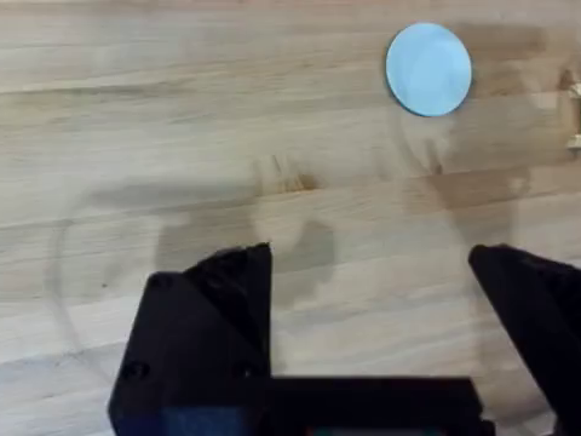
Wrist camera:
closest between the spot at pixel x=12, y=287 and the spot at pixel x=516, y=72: The spot at pixel x=12, y=287
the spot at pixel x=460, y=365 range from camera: 0.563 metres
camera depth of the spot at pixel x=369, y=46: 0.543 metres
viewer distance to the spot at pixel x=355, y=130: 0.536 metres
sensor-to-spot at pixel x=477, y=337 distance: 0.570 metres
